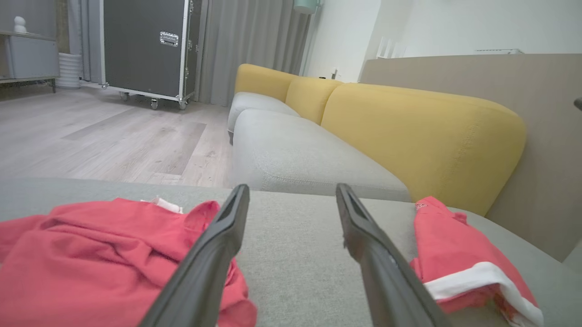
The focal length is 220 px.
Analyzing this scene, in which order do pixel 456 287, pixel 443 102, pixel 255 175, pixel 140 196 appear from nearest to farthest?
1. pixel 456 287
2. pixel 140 196
3. pixel 255 175
4. pixel 443 102

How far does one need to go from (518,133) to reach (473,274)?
0.782m

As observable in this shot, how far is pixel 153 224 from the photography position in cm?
20.4

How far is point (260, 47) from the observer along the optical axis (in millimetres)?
3119

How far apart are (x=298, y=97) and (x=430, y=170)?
1.669m

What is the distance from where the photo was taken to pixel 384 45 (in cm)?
169.5

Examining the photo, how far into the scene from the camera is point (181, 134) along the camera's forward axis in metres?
1.731

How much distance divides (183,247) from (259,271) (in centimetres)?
8.3

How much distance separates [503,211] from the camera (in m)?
0.782

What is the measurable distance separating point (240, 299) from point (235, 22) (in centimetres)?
356.1

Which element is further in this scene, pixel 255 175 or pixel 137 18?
pixel 137 18

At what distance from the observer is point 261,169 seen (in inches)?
24.86

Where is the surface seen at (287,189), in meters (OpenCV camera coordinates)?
(-0.011, 0.043, 0.601)

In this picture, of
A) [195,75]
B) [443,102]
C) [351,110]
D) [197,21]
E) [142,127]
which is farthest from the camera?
[195,75]

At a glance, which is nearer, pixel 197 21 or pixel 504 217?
pixel 504 217

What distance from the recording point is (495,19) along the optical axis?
3.607 ft

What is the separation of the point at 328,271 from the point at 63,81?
3192 mm

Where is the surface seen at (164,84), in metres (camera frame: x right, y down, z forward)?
(-1.224, -0.865, 2.124)

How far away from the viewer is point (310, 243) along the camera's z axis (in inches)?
11.49

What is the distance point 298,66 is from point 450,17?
2286mm

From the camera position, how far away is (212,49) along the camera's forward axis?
2.995 metres

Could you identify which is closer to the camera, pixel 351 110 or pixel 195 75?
pixel 351 110

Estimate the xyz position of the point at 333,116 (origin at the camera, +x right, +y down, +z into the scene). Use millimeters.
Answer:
(284, -391, 1505)
